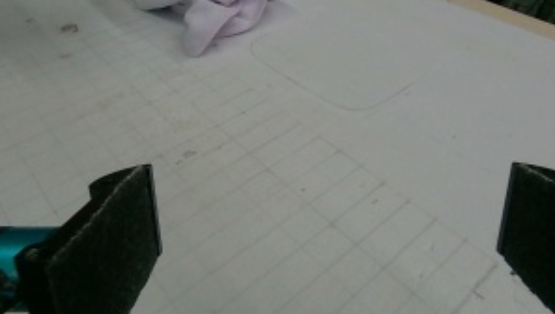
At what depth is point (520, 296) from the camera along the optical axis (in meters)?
0.198

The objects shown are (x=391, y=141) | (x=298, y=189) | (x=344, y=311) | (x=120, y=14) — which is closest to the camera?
(x=344, y=311)

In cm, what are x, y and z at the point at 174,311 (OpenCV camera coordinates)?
(-5.0, 7.6, 19.8)

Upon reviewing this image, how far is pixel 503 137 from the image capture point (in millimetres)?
283

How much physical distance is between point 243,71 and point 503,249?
0.283m

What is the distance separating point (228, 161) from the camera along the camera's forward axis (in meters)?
0.272

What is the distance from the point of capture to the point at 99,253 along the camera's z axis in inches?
2.88

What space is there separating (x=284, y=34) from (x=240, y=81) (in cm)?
8.7

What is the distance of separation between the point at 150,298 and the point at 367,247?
11.6 centimetres

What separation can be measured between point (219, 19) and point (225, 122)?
124 millimetres

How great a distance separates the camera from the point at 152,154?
0.915ft

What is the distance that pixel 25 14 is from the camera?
442 millimetres

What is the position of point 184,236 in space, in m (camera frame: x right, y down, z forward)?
(-0.053, 0.045, 0.230)

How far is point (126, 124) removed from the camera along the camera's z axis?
0.303m

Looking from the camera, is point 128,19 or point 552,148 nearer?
point 552,148

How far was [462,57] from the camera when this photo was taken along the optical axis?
1.184 feet

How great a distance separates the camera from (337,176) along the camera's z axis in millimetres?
260

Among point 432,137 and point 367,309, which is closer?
point 367,309

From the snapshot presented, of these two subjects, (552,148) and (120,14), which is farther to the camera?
(120,14)

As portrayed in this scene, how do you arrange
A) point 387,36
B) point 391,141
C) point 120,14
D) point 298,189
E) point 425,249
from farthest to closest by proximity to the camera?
point 120,14 > point 387,36 > point 391,141 > point 298,189 > point 425,249

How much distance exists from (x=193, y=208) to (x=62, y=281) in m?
0.183

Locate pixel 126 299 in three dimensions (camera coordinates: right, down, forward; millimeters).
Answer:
(-30, 29, 81)
